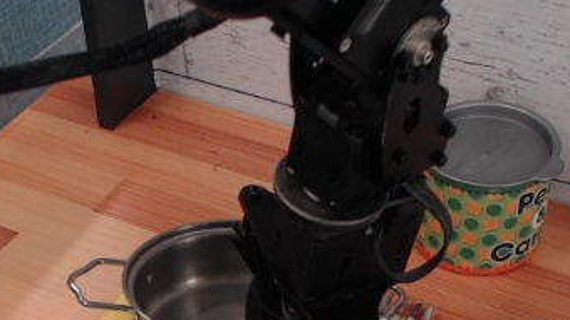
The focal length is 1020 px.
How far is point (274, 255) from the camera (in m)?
0.386
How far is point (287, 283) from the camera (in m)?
0.380
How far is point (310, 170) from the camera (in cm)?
34.2
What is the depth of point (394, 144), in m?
0.319
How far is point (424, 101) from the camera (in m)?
0.315
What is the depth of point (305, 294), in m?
0.373
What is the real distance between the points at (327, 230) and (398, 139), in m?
0.045
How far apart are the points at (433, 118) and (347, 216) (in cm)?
4.3
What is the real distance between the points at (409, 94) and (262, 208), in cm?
11.4
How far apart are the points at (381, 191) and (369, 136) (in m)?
0.037
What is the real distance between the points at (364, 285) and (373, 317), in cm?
1.6
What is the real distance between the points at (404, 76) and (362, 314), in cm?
10.7
